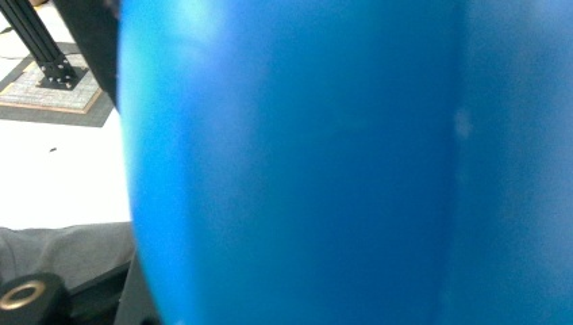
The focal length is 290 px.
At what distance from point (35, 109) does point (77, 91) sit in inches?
6.98

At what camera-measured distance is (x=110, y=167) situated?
1.13 metres

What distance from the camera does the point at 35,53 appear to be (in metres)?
1.32

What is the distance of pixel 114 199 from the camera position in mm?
1044

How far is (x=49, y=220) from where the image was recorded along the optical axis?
3.190ft

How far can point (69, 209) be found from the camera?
100.3 cm

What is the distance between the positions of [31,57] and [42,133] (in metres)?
0.57

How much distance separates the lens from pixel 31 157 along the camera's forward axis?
1120 mm

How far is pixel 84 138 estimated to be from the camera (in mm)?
1203

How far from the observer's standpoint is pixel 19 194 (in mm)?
1022

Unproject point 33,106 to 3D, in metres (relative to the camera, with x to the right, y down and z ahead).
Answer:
(-1.107, -0.244, 1.276)

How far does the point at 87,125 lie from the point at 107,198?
40.8 centimetres

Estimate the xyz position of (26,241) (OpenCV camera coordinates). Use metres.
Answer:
(-0.355, 0.109, 0.399)

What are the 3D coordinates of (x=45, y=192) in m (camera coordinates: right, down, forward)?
(-0.855, 0.110, 1.034)

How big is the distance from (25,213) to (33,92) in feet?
2.14

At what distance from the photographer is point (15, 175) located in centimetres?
106.5
